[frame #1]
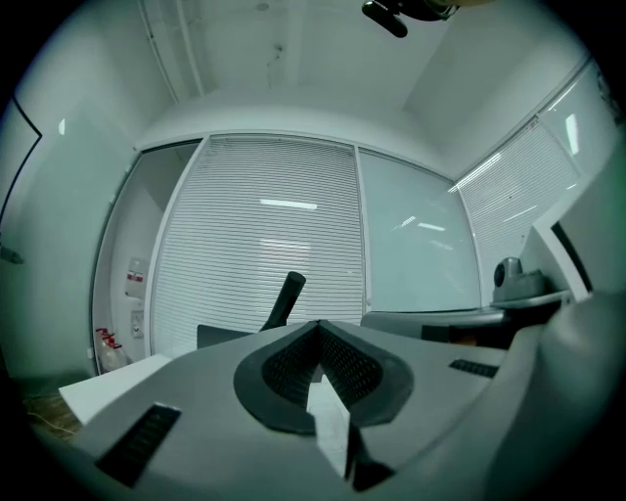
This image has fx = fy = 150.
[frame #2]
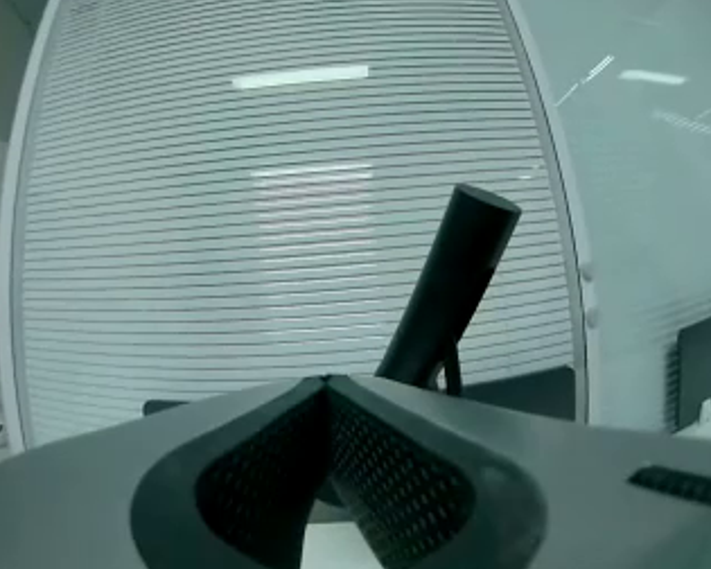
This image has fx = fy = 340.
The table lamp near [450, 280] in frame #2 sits 0.222 m from the camera.
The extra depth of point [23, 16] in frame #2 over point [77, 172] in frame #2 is 0.126 m.
